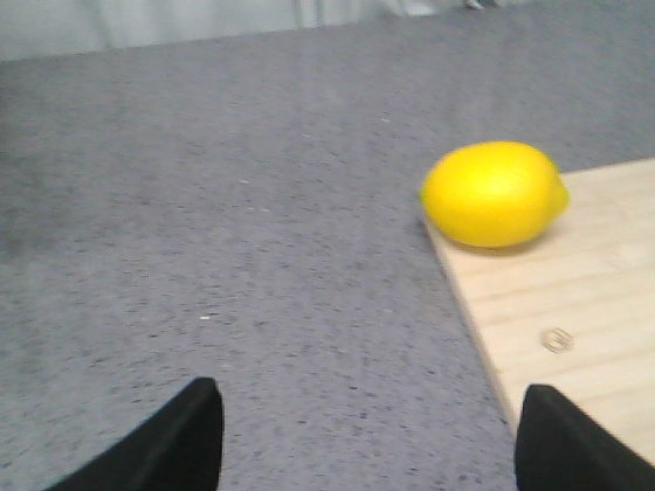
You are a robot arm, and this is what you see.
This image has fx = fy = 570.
Input: Could you tell me whether the lemon near x=495, y=193 would fit into a gap 3 centimetres wide? (yes/no)
Output: no
